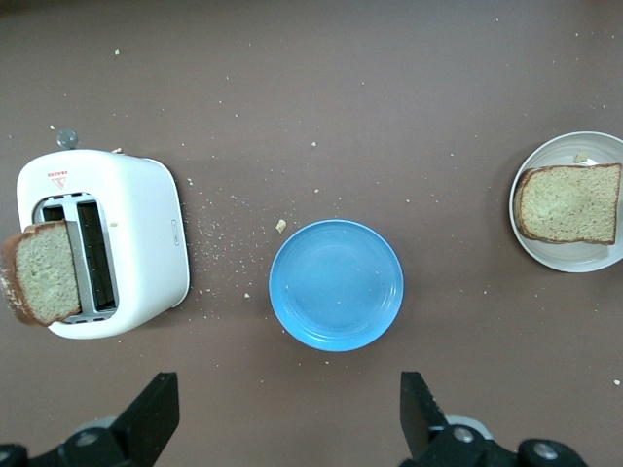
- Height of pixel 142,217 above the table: 12.8 centimeters
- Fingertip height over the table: 41.2 centimeters
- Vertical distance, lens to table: 56.9 centimeters
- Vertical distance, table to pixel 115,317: 16.3 centimeters
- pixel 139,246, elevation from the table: 14.3 centimeters
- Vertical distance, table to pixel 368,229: 2.3 centimeters
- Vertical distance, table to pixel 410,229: 0.0 centimeters
